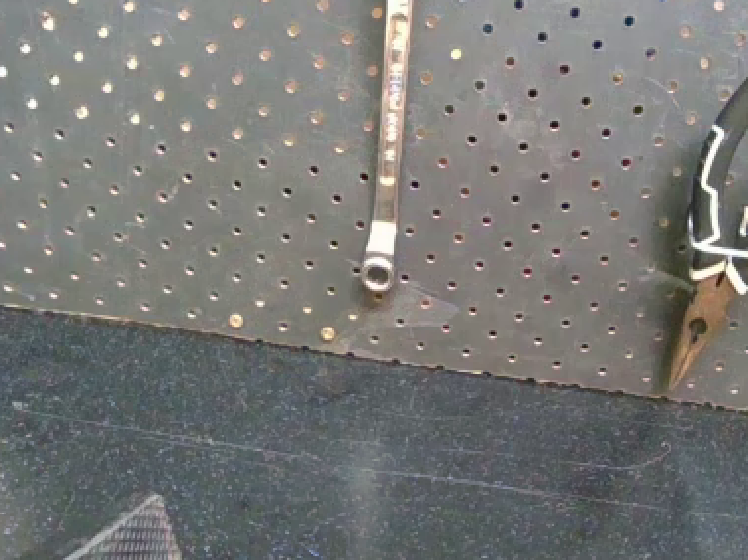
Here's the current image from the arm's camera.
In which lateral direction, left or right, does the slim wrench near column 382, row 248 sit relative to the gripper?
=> Left
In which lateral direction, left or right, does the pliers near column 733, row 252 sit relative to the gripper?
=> Right
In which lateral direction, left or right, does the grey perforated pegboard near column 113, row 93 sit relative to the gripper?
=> Left
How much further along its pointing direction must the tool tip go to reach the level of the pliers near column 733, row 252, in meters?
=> ~0.214 m
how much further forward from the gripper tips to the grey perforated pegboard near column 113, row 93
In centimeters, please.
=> ~24.6 cm
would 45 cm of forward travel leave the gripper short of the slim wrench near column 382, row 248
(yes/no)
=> No
